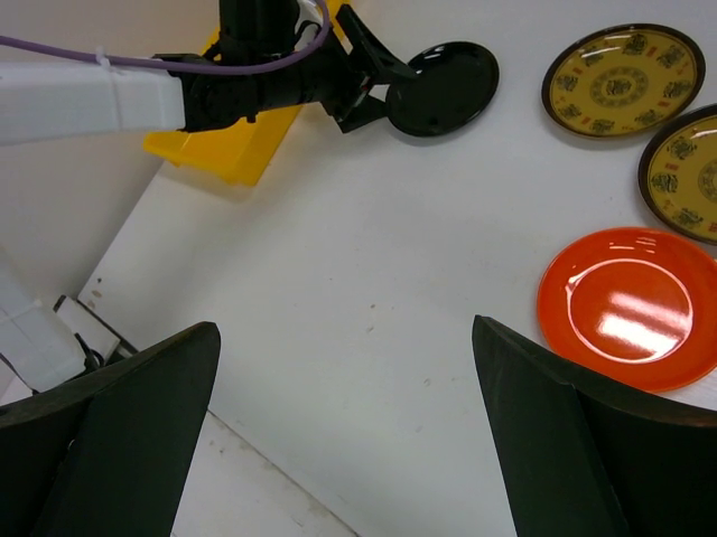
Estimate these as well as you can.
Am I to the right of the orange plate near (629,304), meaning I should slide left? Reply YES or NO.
NO
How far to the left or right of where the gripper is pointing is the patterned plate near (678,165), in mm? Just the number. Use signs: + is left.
-308
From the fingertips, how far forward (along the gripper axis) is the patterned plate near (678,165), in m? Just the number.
0.262
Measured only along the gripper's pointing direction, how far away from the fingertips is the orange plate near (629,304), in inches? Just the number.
5.7
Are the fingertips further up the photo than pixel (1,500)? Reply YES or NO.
YES
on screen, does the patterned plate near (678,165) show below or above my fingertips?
above
